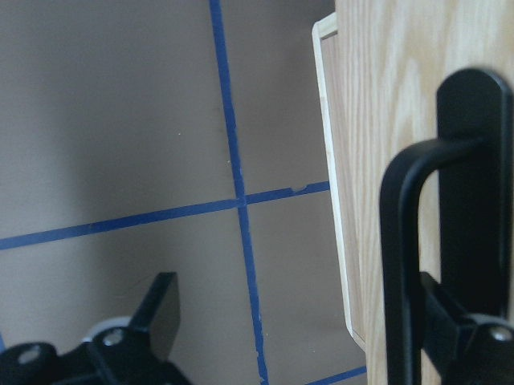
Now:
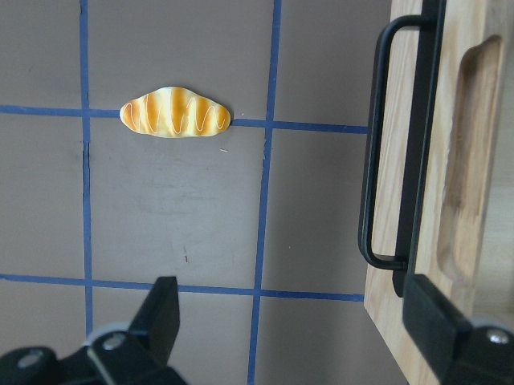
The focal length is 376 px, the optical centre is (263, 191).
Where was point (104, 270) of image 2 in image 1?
out of view
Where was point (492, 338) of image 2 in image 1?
on the gripper
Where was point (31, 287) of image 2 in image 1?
out of view
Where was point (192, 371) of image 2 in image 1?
out of view
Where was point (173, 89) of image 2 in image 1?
out of view
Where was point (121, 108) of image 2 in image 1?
out of view
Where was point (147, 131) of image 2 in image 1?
out of view
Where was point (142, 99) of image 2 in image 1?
out of view
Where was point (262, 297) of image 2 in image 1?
out of view
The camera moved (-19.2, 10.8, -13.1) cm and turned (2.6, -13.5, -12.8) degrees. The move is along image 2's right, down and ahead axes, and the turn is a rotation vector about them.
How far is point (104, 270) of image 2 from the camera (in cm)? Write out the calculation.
Match in image 1: out of view, so can't triangulate
Depth by eye ~ 54.4 cm
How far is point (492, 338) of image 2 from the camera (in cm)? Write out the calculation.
Match in image 1: it moves with the camera, so can't triangulate
Depth by eye ~ 9.8 cm
